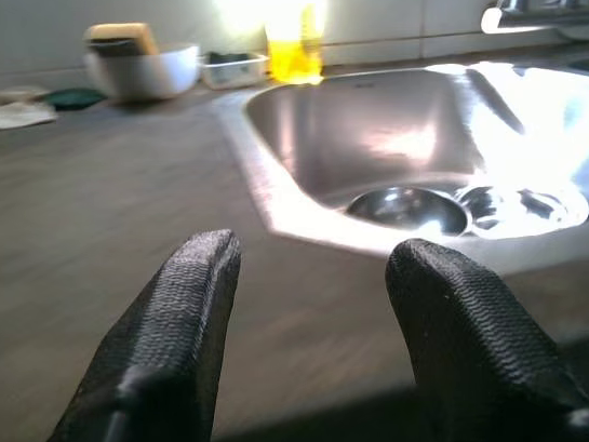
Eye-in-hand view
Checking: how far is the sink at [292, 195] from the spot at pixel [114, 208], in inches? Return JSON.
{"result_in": 4.4}
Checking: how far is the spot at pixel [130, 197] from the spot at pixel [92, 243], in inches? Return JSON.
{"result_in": 2.3}
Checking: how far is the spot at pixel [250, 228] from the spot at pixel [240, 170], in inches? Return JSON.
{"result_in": 3.6}
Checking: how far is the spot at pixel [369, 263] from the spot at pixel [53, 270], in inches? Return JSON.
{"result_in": 6.0}
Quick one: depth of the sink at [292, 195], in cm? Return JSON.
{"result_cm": 27.0}
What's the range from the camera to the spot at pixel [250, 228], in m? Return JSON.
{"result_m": 0.237}
